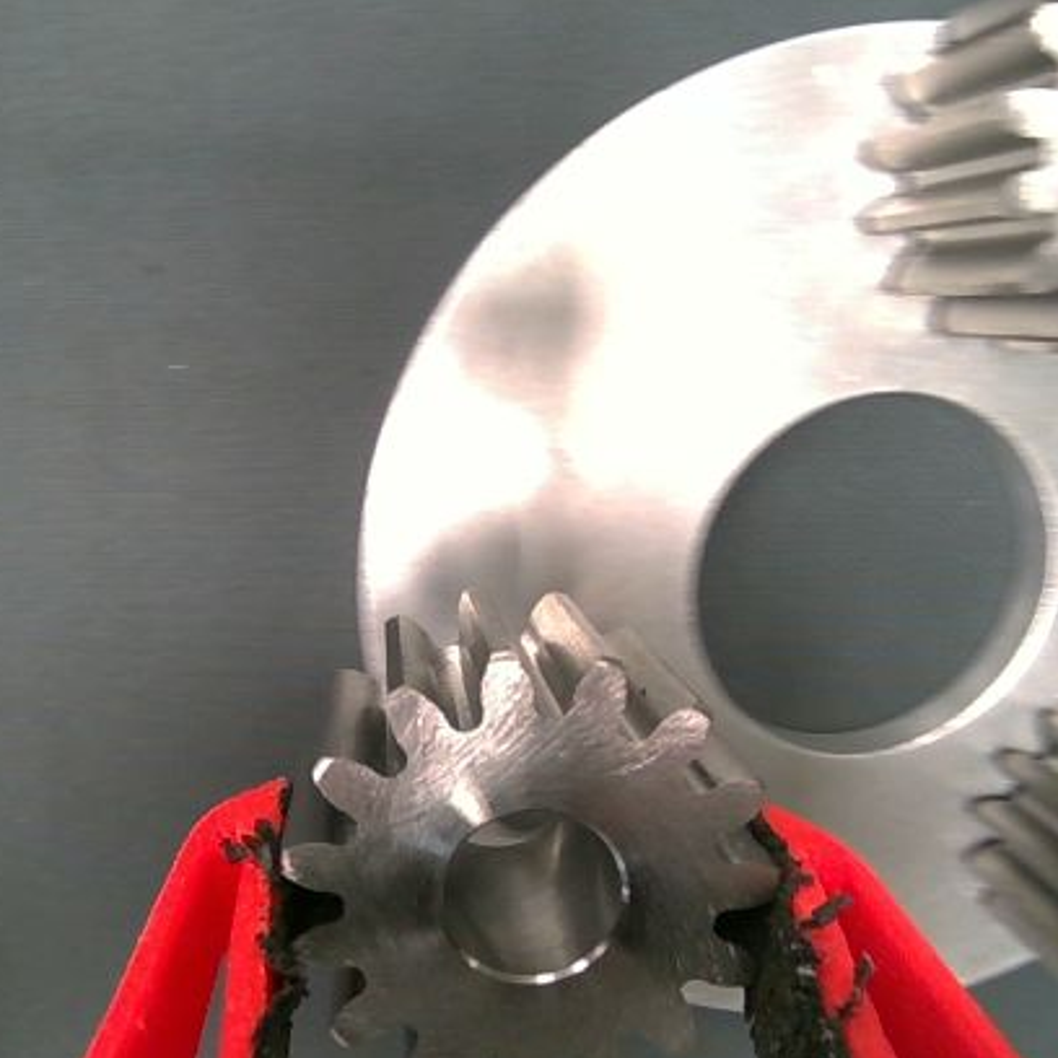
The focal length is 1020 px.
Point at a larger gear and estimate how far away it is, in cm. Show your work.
Position in the image: (532, 864)
Edge pixels: (329, 757), (744, 976)
Apparent span = sqrt((744 - 329)**2 + (976 - 757)**2) = 469 px
True span ~ 4.0 cm
Distance = focal length * true span / apparent span = 1020 * 4.0 / 469 = 8.7 cm
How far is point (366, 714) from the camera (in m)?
0.09
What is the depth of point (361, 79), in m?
0.13
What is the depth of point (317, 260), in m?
0.13
